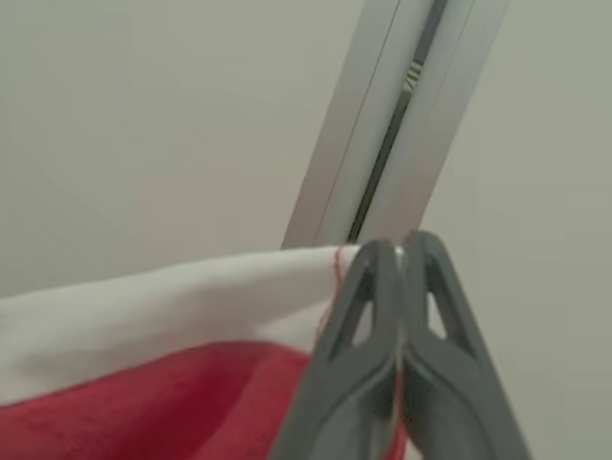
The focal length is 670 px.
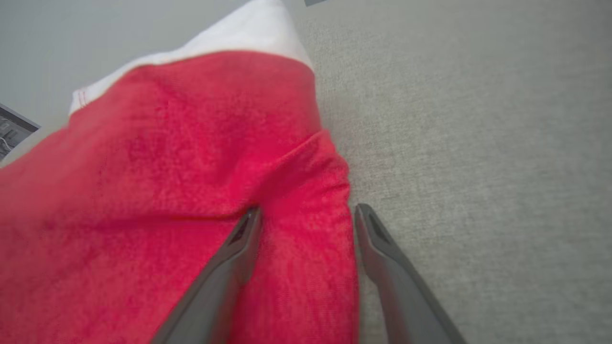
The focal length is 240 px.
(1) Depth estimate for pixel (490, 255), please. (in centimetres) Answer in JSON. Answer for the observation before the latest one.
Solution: {"answer_cm": 39.2}
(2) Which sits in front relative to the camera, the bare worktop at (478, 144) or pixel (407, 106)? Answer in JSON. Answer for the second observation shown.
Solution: {"answer": "bare worktop at (478, 144)"}
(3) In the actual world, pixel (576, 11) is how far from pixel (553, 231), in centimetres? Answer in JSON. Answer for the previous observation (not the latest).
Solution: {"answer_cm": 12.7}
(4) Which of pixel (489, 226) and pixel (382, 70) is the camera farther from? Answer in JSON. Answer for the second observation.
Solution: {"answer": "pixel (382, 70)"}
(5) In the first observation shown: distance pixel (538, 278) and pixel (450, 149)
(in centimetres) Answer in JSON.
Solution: {"answer_cm": 9.3}
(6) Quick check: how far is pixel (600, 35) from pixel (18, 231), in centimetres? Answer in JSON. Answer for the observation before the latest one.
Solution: {"answer_cm": 39.7}
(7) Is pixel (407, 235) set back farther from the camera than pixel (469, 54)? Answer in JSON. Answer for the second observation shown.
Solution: {"answer": false}
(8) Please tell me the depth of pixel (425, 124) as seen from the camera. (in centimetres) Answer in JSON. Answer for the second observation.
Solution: {"answer_cm": 9.9}
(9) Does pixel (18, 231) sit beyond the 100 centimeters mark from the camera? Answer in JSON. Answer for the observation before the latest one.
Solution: {"answer": false}
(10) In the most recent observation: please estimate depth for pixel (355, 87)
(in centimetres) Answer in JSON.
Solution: {"answer_cm": 12.6}
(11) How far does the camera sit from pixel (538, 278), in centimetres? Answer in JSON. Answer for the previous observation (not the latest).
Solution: {"answer_cm": 38.5}
